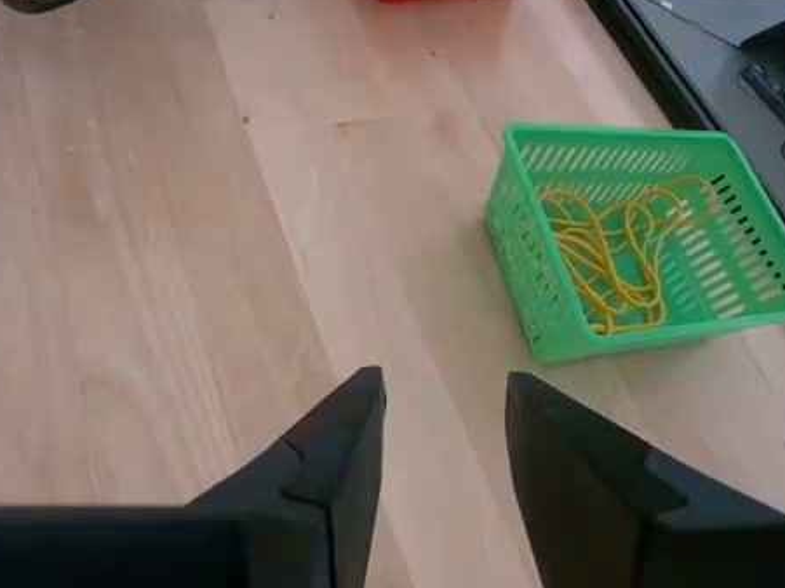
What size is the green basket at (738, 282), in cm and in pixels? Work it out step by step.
True span ≈ 15.0 cm
Opposite edges: (496, 249), (769, 205)
Span in pixels = sqrt((769 - 496)^2 + (249 - 205)^2) = 277 px
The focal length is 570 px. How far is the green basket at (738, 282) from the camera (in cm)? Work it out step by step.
Distance from the camera = focal length * true span / span in pixels = 570 * 15.0 / 277 = 30.9 cm
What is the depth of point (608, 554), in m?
0.067
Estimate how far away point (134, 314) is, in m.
0.226
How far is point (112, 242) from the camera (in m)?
0.237
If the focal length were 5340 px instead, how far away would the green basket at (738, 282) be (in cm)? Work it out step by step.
Distance from the camera = focal length * true span / span in pixels = 5340 * 15.0 / 277 = 289.2 cm
